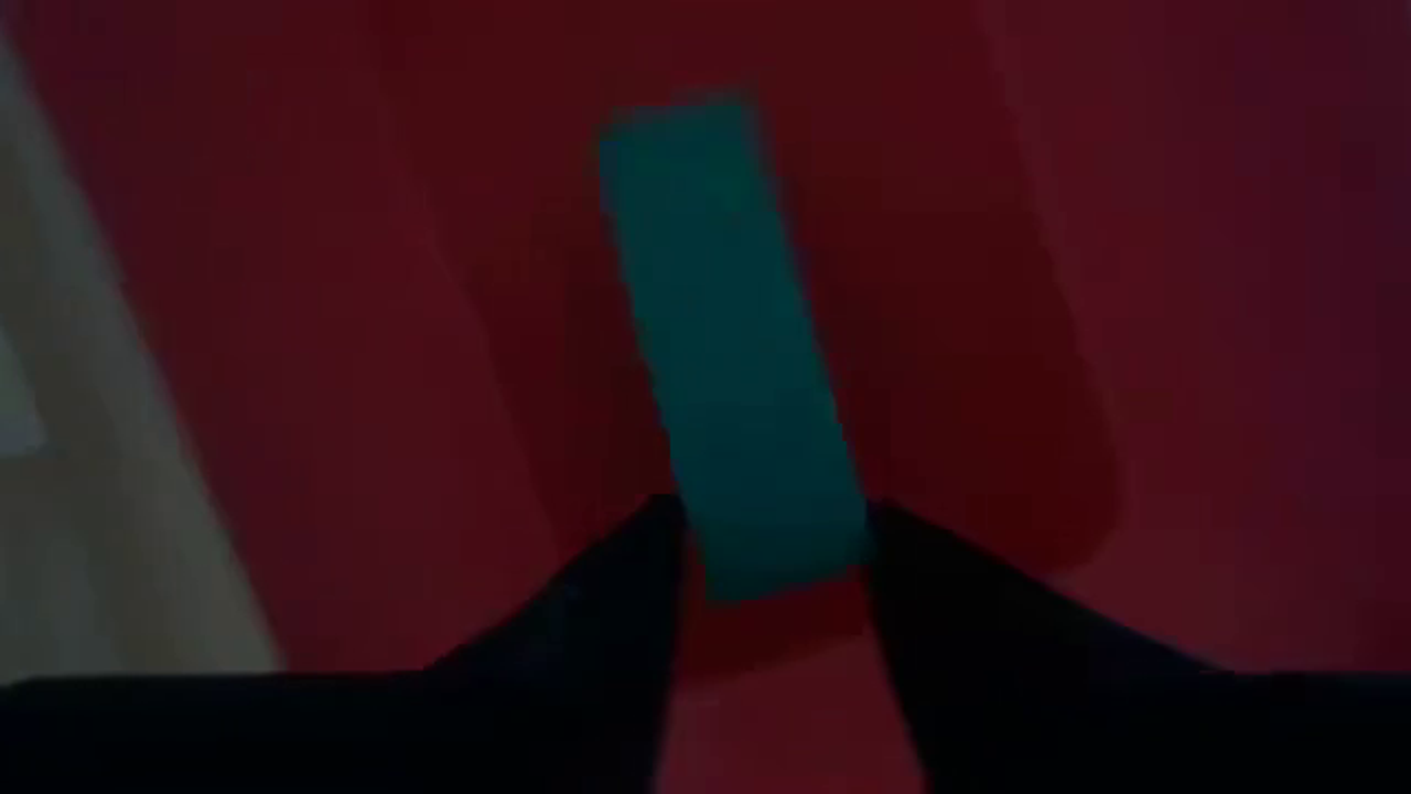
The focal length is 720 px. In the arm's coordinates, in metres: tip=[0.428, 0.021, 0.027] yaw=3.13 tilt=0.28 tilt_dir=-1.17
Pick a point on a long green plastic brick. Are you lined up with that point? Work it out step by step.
Long green plastic brick: at (735, 356)
Going straight down, the gripper lands at: (783, 525)
Gap right in the picture ≈ -0.007 m
Gap up in the picture ≈ 0.026 m
Picture right, in the arm's axes = (cos(yaw), sin(yaw)) = (cos(3.13), sin(3.13)) = (-1.000, 0.012)
Picture up, in the arm's axes = (-sin(yaw), cos(yaw)) = (-0.012, -1.000)
Move = gap right * picture right + gap up * picture up = -0.007 * (-1.000, 0.012) + 0.026 * (-0.012, -1.000) = (0.007, -0.026) m
New position = tip + move = (0.428, 0.021) + (0.007, -0.026) = (0.435, -0.005) m
Distance to move = sqrt(0.007^2 + (-0.026)^2) = 0.027 m
Lined up (within 0.02 m)? 0.027 >= 0.02, so no
